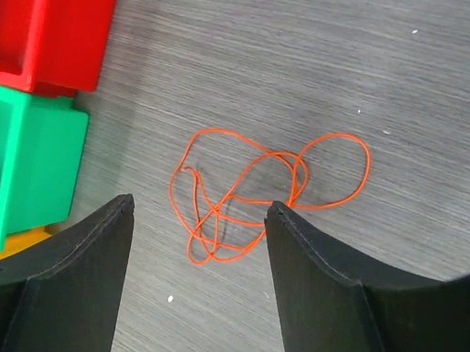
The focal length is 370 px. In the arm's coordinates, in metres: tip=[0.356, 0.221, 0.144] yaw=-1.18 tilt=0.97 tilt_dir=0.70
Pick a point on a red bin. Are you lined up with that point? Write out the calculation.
Red bin: pixel (43, 32)
Going straight down, the gripper lands at: (271, 193)
Offset right in the image ≈ -0.138 m
Offset up in the image ≈ 0.110 m
Image right, in the arm's axes = (cos(yaw), sin(yaw)) = (cos(-1.18), sin(-1.18)) = (0.381, -0.925)
Image up, in the arm's axes = (-sin(yaw), cos(yaw)) = (0.925, 0.381)
Move = offset right × image right + offset up × image up = -0.138 × (0.381, -0.925) + 0.110 × (0.925, 0.381) = (0.049, 0.170) m
New position = tip + move = (0.356, 0.221) + (0.049, 0.170) = (0.405, 0.391) m
Length of the move = √(0.049² + 0.170²) = 0.177 m
Lined up (within 0.02 m)? 0.177 ≥ 0.02, so no
